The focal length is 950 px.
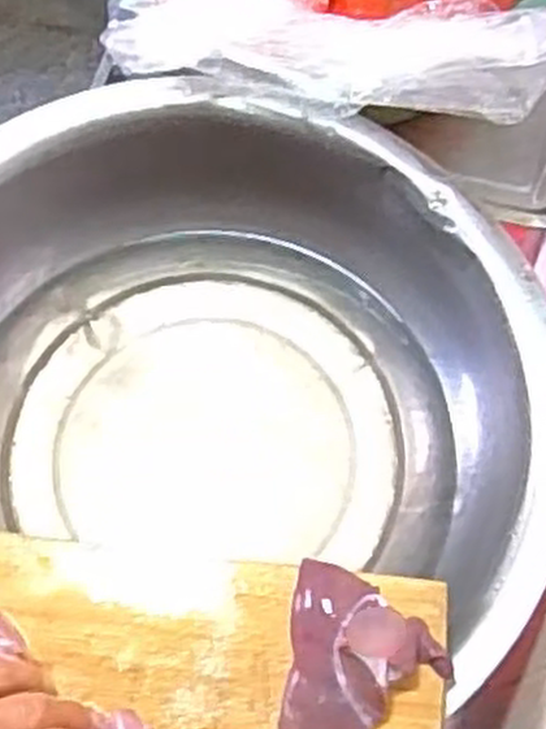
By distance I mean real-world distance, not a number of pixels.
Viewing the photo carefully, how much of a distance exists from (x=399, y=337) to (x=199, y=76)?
21.8 cm

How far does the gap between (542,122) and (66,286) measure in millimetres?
384

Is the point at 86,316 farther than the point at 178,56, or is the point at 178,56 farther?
the point at 86,316

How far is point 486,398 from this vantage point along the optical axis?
593 mm

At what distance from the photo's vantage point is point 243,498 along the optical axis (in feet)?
2.10

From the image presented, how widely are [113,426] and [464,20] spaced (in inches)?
13.78

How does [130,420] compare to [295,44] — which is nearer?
[295,44]

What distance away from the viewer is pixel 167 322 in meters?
0.67

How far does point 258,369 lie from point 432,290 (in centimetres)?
13.3

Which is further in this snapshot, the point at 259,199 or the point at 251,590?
the point at 259,199

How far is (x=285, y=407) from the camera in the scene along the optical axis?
657 millimetres

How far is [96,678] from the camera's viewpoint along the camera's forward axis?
18.30 inches

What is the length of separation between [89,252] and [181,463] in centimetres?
16.4

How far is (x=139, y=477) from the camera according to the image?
0.65 m

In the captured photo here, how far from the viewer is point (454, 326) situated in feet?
2.02

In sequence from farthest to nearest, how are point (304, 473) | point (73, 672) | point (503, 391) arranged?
1. point (304, 473)
2. point (503, 391)
3. point (73, 672)

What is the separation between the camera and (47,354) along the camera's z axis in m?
0.66

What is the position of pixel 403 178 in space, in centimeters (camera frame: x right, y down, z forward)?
(8.2, -11.7, 59.9)

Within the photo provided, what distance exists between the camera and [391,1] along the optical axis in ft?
2.06

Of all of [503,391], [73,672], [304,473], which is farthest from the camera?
[304,473]

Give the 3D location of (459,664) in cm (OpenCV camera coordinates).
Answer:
(9.5, 15.2, 48.0)

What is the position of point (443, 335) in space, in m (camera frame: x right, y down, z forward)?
(0.113, -0.019, 0.626)

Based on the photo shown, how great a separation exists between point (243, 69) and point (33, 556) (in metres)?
0.32
